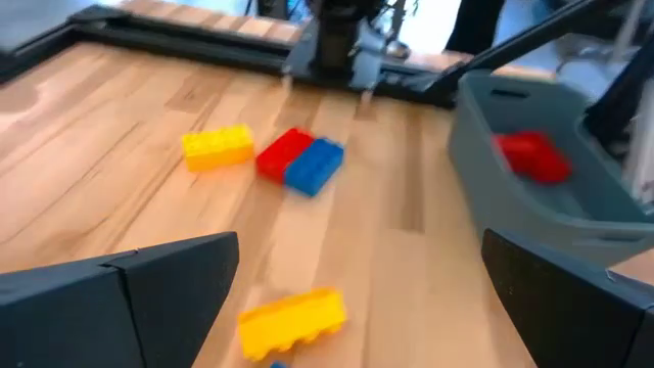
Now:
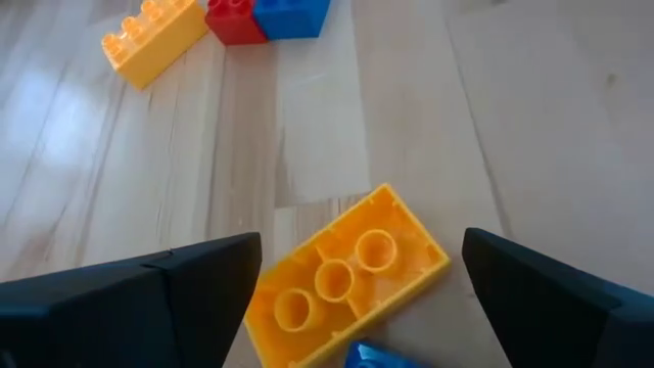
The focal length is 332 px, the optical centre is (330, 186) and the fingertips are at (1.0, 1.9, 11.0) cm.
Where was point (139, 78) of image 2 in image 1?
[195, 167]
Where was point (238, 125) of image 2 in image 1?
[247, 226]
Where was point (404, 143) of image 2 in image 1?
[335, 276]
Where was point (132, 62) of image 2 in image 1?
[197, 157]
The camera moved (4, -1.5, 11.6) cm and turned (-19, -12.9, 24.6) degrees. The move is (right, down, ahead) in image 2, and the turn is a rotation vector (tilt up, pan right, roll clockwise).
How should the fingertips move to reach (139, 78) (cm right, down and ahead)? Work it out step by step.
Same point in image 1: (195, 167)
Lens distortion: small
Without the rotation = (195, 167) rotated by (19, 12.9, -24.6) degrees = (251, 102)
Disparity in x = 251 - 139 = 112 px
Pixels from centre = 251 - 330 = -79 px
Depth = (focal length · move right - pixels from centre · move ahead) / disparity = (332 · 4 - (-79) · 11.6) / 112 = (1328 - (-916.4)) / 112 = 2244.4 / 112 = 20.0 cm
Right of the camera ≈ -11.6 cm
Down from the camera ≈ -6.7 cm
Offset = (right, down, depth) - fingertips = (-11.6, -6.7, 20.0) - (1.0, 1.9, 11.0) = (-12.6, -8.6, 9.0) cm
Between the fingers? no
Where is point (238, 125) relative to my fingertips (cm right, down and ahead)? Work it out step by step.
Same point in image 1: (247, 226)
Lens distortion: small
Without the rotation = (247, 226) rotated by (19, 12.9, -24.6) degrees = (322, 133)
Disparity in x = 322 - 238 = 84 px
Pixels from centre = 322 - 330 = -8 px
Depth = (focal length · move right - pixels from centre · move ahead) / disparity = (332 · 4 - (-8) · 11.6) / 84 = (1328 - (-92.8)) / 84 = 1420.8 / 84 = 16.9 cm
Right of the camera = (x - centre x) · depth / focal length = (238 - 330) · 16.9 / 332 = -4.7 cm
Down from the camera = (y - centre y) · depth / focal length = (125 - 186) · 16.9 / 332 = -3.1 cm
Offset = (right, down, depth) - fingertips = (-4.7, -3.1, 16.9) - (1.0, 1.9, 11.0) = (-5.7, -5.0, 5.9) cm
Between the fingers? no
